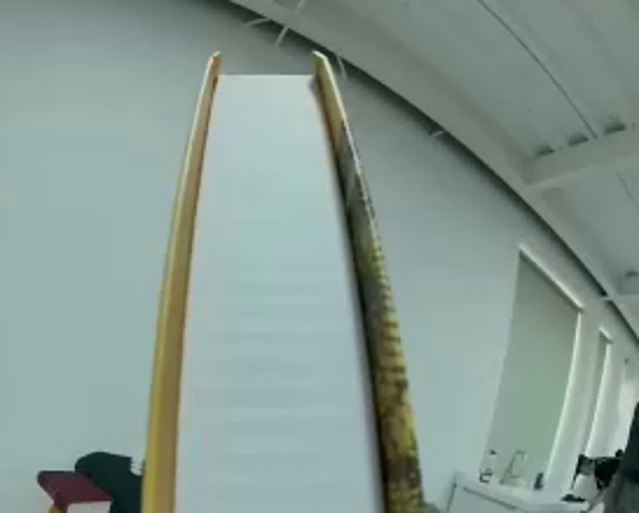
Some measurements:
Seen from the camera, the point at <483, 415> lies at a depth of 1.964m.
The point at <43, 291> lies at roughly 1.018m from the camera.
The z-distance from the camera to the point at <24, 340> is 0.940m.
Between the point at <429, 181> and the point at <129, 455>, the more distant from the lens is the point at <429, 181>.
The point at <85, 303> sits 1.079m from the camera.
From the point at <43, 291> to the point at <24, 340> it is 0.182m.
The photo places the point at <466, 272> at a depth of 2.104m.
